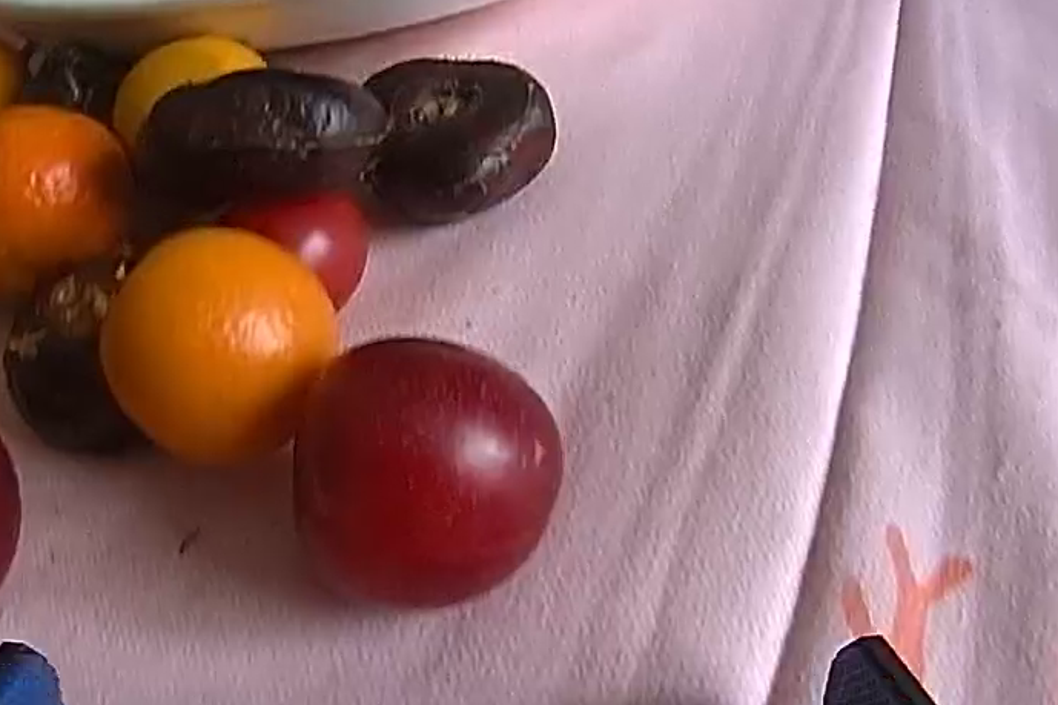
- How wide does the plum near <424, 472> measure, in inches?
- 1.4 in
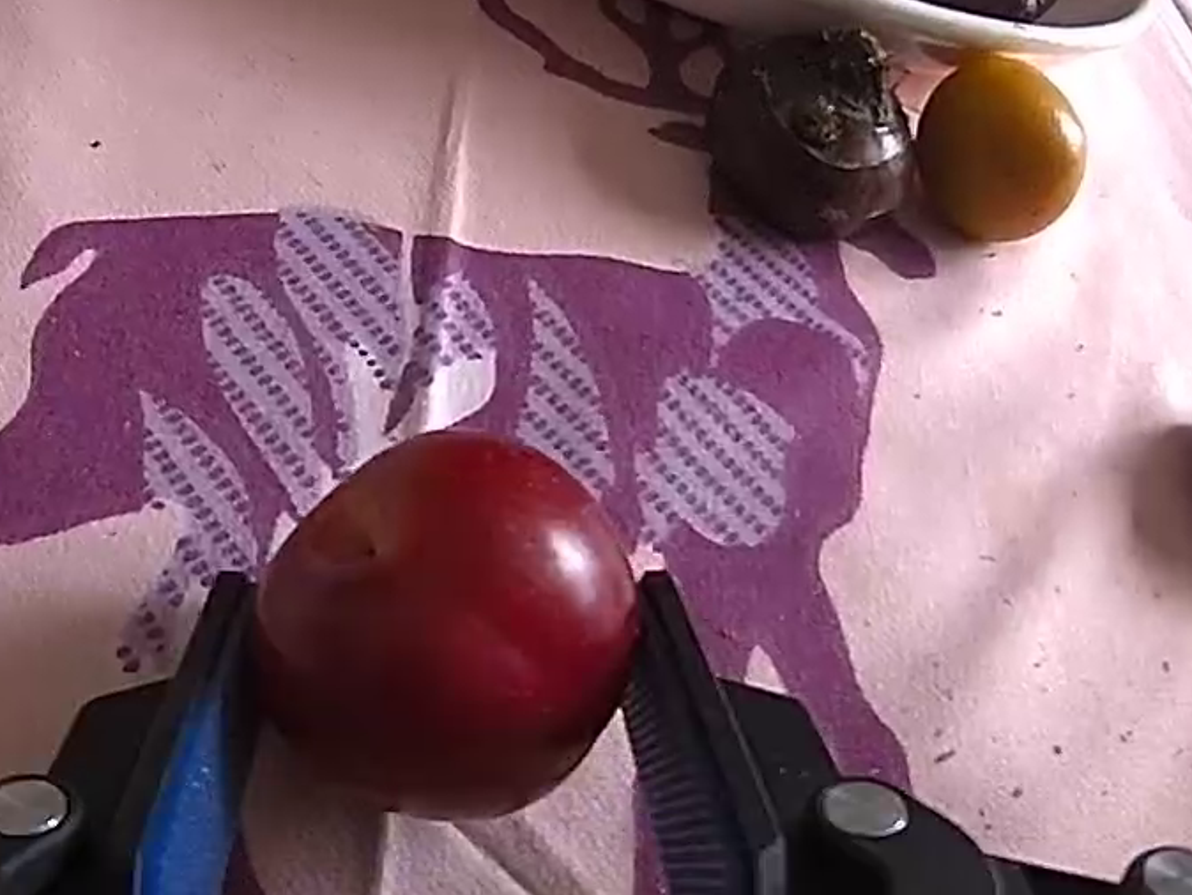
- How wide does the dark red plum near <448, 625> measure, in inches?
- 1.6 in
